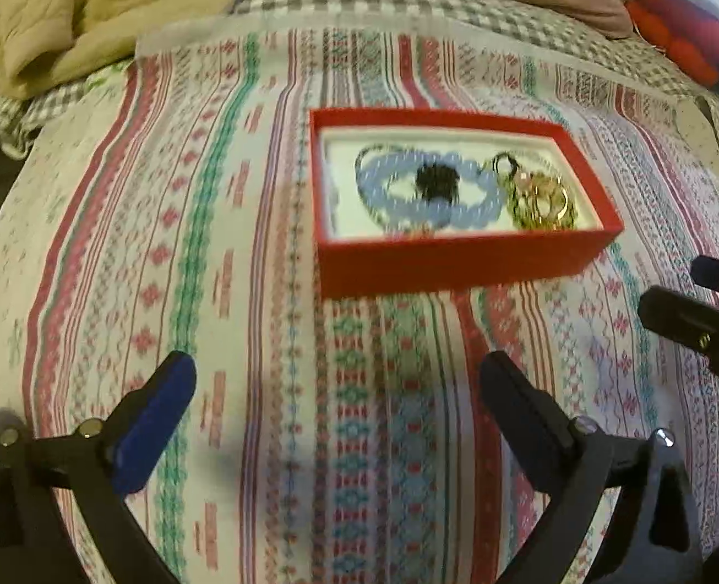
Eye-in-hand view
Question: How much distance separates the camera from the surface at x=218, y=56 (cm)?
Answer: 27.0 cm

Question: Let me know the depth of the surface at x=518, y=285. I need it in cm.
Answer: 19.9 cm

Question: Guess how far the surface at x=511, y=386 is from the lens. I need it in cm.
Answer: 9.3 cm

